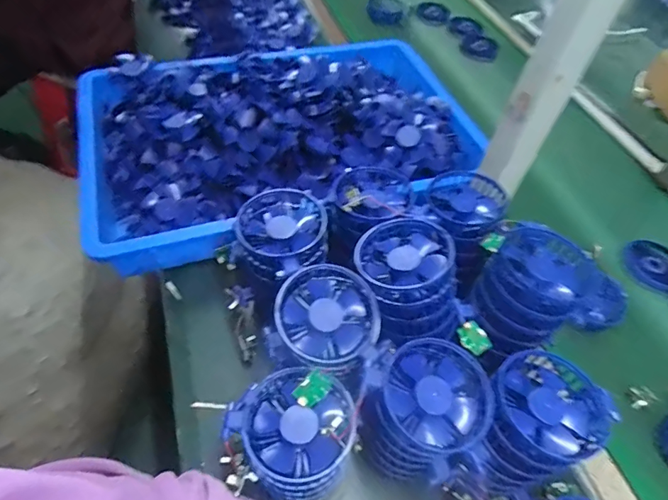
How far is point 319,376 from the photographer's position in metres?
0.373

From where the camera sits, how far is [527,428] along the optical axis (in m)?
0.349

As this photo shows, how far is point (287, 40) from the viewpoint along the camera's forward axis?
36.98 inches

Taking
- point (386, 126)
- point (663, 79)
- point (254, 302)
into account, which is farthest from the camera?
point (663, 79)

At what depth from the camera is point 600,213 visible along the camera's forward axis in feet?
3.108

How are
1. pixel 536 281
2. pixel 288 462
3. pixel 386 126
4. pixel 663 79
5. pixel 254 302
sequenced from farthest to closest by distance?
1. pixel 663 79
2. pixel 386 126
3. pixel 254 302
4. pixel 536 281
5. pixel 288 462

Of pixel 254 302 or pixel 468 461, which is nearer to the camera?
pixel 468 461

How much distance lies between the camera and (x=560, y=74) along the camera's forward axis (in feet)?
1.343

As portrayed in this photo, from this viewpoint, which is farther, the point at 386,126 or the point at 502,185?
the point at 386,126

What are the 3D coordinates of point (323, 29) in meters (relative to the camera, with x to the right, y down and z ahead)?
(-0.024, -0.472, 0.935)

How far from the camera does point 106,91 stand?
0.642 m

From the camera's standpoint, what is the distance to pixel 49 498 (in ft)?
0.615

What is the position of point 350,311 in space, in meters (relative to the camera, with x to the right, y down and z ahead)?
(0.015, 0.055, 0.393)

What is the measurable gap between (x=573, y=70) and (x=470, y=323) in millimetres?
262

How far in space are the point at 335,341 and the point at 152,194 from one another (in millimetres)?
338

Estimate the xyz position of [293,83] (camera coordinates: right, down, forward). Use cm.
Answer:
(-5.7, -23.5, 61.7)

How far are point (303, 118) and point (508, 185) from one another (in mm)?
275

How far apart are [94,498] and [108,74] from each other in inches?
25.44

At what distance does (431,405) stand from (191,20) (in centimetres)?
92.2

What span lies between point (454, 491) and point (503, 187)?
32.3cm

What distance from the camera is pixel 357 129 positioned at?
1.997 ft

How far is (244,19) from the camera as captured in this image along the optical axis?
34.96 inches

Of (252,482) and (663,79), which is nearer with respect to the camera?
(252,482)
